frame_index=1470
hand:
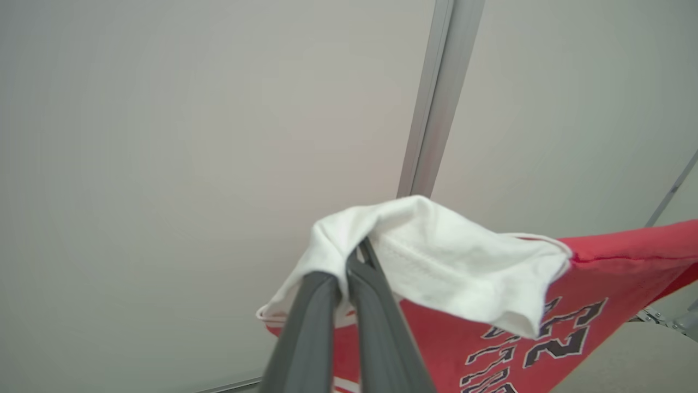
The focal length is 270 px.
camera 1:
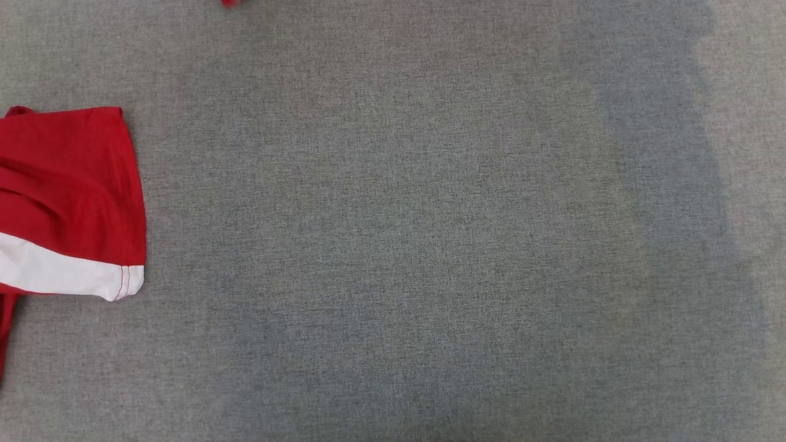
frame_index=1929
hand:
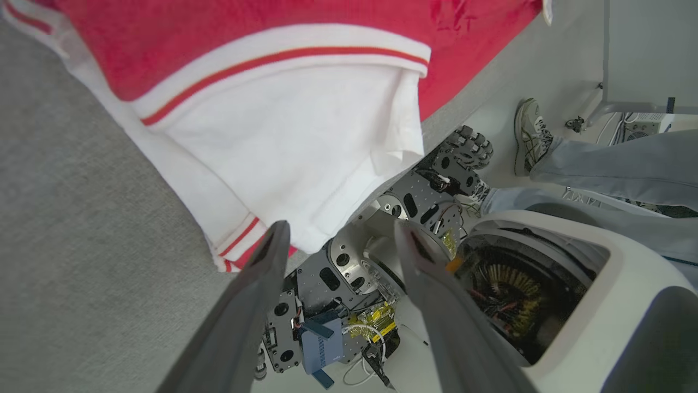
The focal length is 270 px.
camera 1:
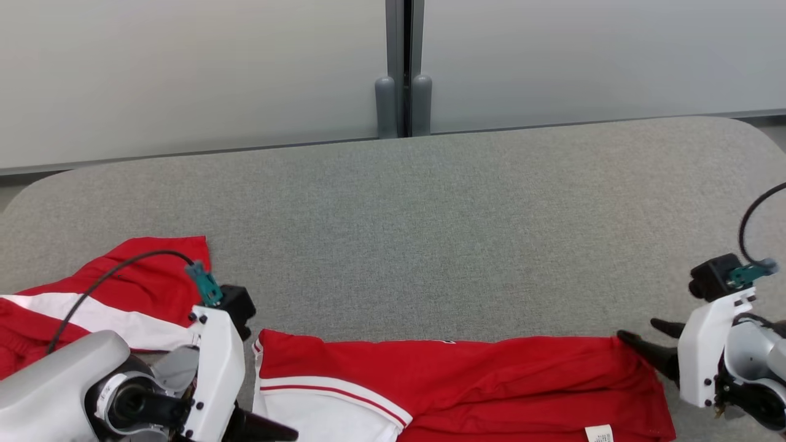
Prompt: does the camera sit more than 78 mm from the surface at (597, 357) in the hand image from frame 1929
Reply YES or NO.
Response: YES

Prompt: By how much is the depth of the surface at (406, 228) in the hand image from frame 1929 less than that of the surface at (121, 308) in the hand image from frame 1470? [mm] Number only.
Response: 288

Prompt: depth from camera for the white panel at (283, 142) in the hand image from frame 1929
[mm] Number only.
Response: 160

